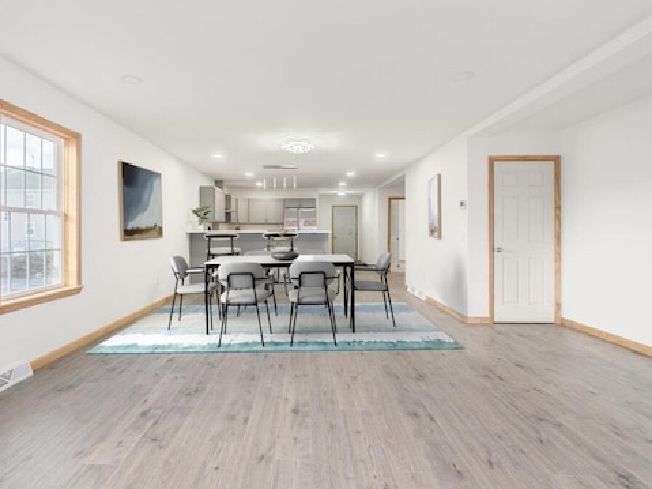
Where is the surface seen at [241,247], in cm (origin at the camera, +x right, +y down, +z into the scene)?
(-180, 3, 715)

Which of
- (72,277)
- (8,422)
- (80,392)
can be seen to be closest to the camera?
(8,422)

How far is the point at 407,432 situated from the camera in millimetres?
2129

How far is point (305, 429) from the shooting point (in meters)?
2.11

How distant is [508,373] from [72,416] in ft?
10.5

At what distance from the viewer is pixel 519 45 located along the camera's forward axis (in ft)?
7.88

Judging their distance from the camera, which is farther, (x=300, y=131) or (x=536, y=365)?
(x=300, y=131)

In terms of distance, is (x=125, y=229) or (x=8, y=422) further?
(x=125, y=229)

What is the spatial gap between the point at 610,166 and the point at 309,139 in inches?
131

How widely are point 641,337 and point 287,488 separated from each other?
373 cm

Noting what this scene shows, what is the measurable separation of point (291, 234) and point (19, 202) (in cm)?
271

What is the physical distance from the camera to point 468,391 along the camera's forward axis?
2.68 metres

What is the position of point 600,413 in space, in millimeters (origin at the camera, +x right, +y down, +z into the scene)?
(1726, 1058, 2442)

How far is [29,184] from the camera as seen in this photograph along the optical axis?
2.76 meters

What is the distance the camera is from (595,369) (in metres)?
3.17

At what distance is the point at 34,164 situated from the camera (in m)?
2.82

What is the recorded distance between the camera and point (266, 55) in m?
2.37

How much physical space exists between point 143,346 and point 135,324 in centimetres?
89

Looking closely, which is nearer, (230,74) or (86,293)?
(230,74)

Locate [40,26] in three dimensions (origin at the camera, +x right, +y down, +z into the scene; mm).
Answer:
(-1769, -1348, 1927)

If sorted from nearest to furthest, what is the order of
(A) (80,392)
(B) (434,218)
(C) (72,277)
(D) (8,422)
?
1. (D) (8,422)
2. (A) (80,392)
3. (C) (72,277)
4. (B) (434,218)

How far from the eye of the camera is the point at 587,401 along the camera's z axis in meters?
2.60

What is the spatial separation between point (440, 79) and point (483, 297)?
9.07 ft
